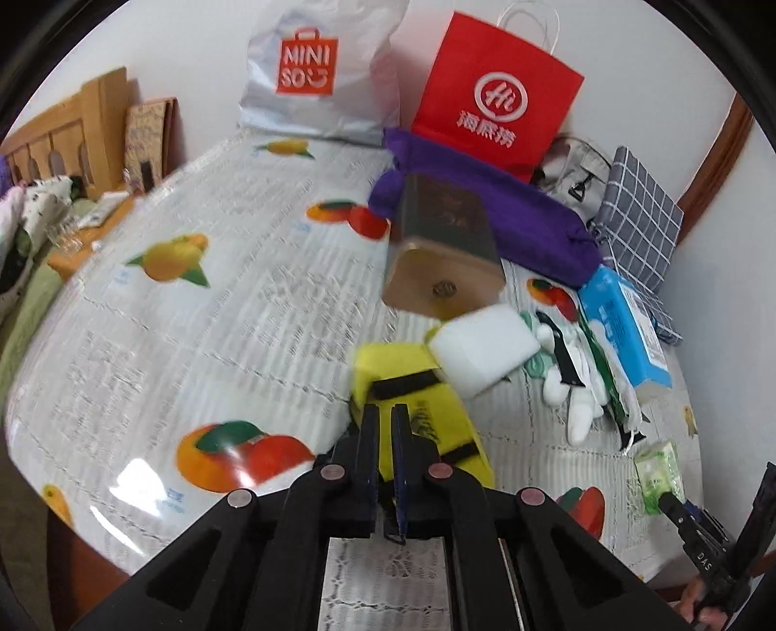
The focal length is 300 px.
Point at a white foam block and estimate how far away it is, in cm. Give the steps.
Location: (483, 344)
Opposite edges: (461, 316), (503, 376)
Apparent span = √((503 − 461)² + (376 − 316)²) = 73 px
Actual span ≈ 5.0 cm
Depth = focal length × actual span ÷ apparent span = 300 × 5.0 ÷ 73 = 20.5 cm
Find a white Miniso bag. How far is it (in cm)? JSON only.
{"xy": [314, 91], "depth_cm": 28.7}
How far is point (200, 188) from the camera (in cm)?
25.4
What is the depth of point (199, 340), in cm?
17.1
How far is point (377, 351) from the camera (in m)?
0.181
